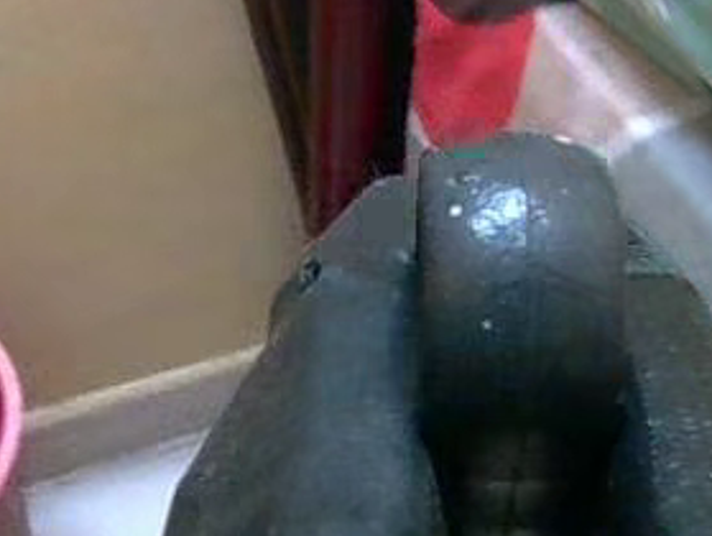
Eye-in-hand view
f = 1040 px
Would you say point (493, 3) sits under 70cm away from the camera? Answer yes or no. Yes
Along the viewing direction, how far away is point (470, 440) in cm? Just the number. 6.7
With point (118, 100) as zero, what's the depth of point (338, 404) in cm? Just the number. -65.8
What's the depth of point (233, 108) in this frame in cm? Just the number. 75.7
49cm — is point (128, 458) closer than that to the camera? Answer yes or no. No
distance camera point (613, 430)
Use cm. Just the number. 6.7
